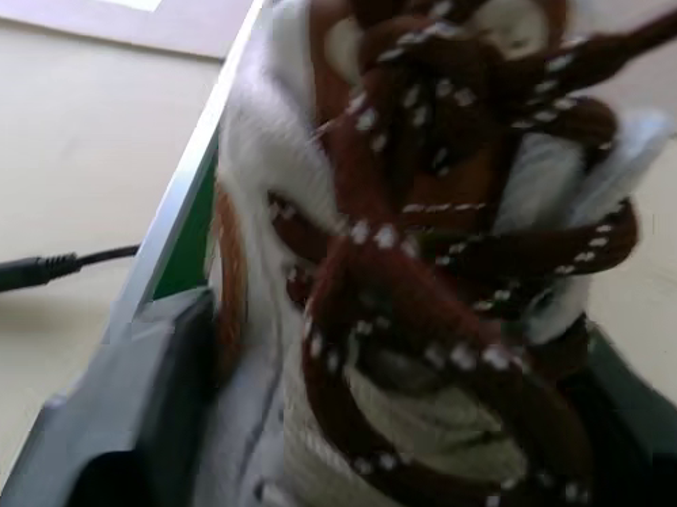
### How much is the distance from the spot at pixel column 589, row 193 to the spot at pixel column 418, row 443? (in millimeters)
36

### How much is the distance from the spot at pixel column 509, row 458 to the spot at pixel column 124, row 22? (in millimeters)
256

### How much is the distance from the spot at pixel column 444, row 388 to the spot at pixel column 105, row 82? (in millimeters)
222

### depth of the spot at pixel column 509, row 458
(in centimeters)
6.5

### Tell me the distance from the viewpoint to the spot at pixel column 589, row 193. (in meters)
0.066

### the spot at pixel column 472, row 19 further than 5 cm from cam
yes

